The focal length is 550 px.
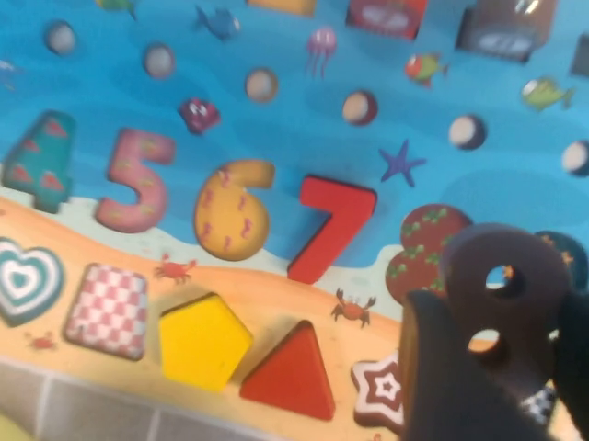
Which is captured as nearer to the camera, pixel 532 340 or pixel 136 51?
pixel 532 340

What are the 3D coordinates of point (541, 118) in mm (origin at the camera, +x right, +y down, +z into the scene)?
(88, -38, 195)

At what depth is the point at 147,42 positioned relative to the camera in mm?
209

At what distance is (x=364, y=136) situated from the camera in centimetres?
20.2

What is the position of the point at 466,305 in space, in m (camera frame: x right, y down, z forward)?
(0.039, 0.017, 0.122)

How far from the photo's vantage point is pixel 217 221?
214 millimetres

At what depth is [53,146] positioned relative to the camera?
0.721 ft

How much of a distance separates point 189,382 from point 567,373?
0.142 metres

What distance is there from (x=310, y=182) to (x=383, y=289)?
0.049 meters

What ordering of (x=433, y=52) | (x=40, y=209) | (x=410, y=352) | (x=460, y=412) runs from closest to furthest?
(x=460, y=412) < (x=410, y=352) < (x=433, y=52) < (x=40, y=209)

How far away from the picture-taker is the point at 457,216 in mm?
201

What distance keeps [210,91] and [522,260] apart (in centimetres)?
13.2

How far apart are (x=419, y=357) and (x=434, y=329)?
13mm

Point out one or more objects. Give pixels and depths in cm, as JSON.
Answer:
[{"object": "board", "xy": [276, 118], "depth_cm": 20.6}]

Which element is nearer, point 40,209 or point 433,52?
point 433,52

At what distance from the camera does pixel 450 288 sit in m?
0.122

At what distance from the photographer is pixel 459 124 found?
0.648ft

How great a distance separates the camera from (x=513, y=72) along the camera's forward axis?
194 mm
